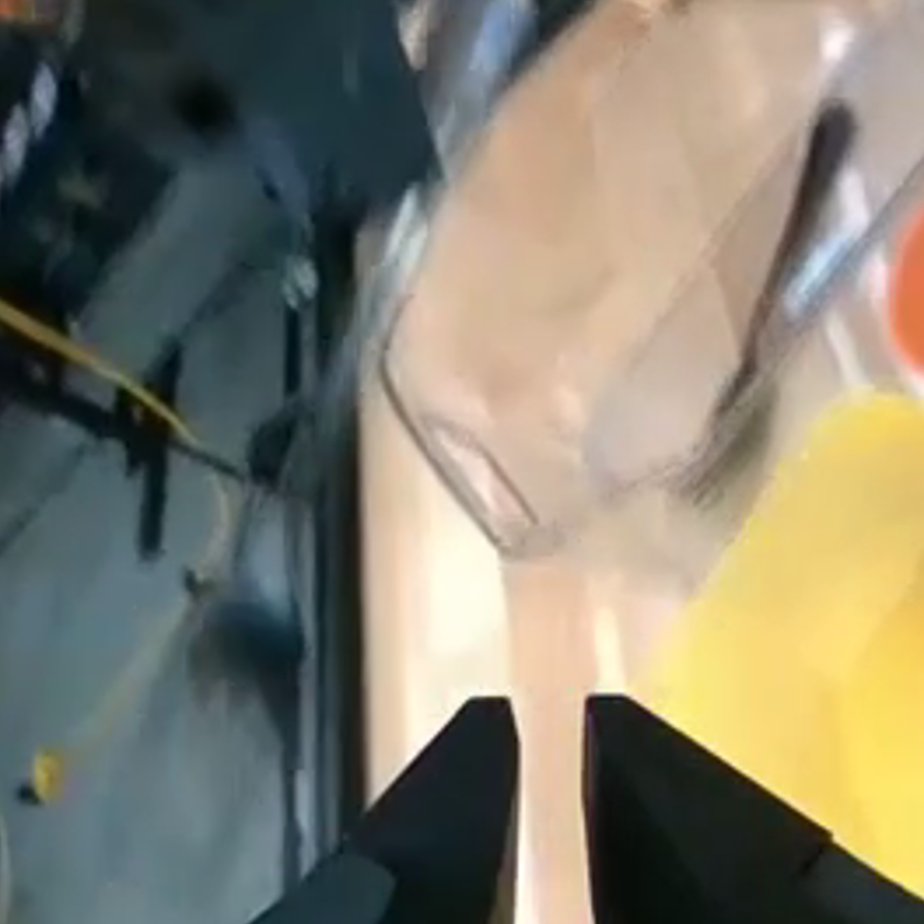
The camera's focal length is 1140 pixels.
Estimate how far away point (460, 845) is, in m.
0.074
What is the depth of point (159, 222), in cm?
394.0
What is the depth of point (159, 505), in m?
3.177
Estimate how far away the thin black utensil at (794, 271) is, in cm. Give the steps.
Physical size ≈ 16.4 cm
Opposite edges: (708, 503), (853, 116)
Size in the image = sqrt((853 - 708)^2 + (503 - 116)^2) = 413 px
Depth = focal length * physical size / size in the image = 1140 * 16.4 / 413 = 45.3 cm
